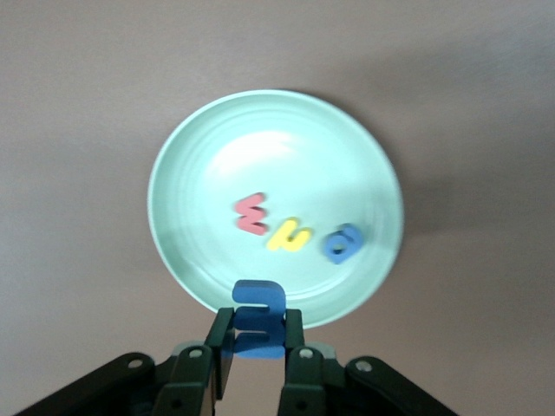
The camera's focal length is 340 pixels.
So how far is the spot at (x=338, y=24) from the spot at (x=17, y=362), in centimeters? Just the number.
50.4
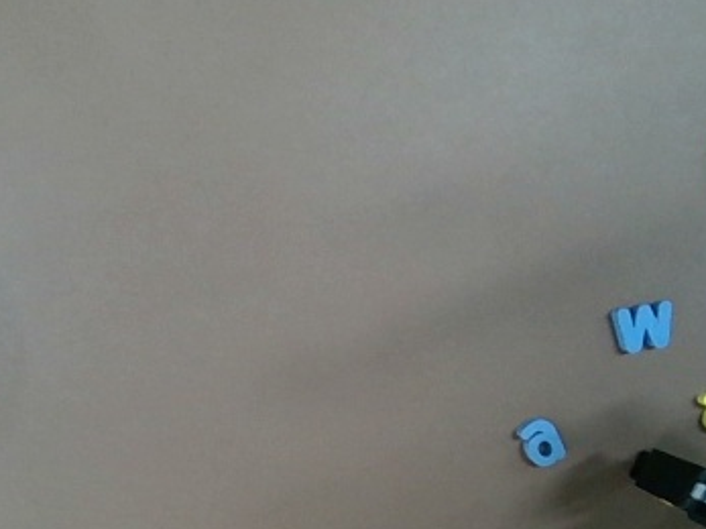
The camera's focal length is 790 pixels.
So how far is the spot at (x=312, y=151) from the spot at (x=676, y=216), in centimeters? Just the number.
25.1
